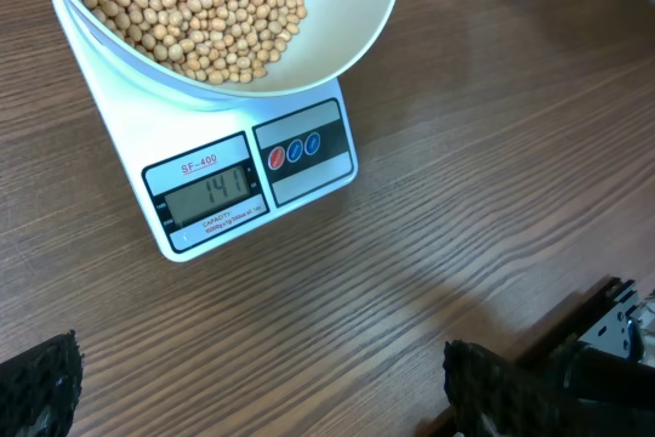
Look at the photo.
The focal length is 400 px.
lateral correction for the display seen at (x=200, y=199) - Left.
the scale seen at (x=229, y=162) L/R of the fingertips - Left.
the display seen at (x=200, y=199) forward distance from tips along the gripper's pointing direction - 0.150 meters.
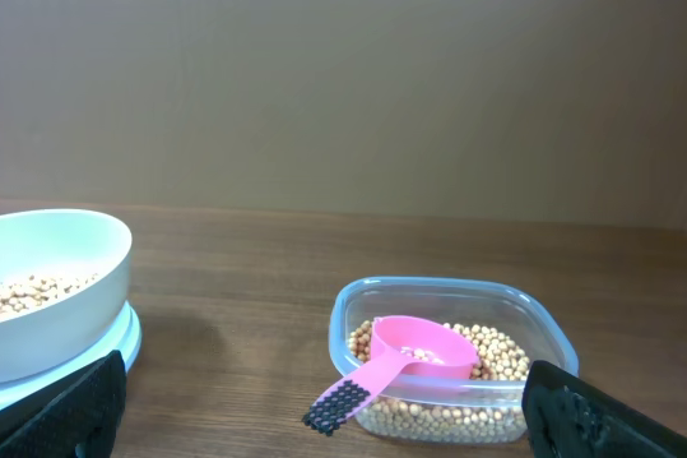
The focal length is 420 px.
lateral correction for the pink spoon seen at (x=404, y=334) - Right.
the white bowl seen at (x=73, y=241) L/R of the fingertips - Left.
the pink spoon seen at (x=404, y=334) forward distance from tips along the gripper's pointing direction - 0.189 meters.
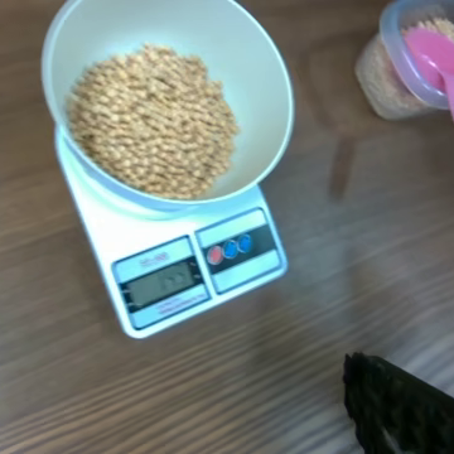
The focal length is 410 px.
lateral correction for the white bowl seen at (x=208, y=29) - Right.
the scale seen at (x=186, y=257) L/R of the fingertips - Right.
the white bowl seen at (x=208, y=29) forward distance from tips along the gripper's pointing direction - 0.277 meters.
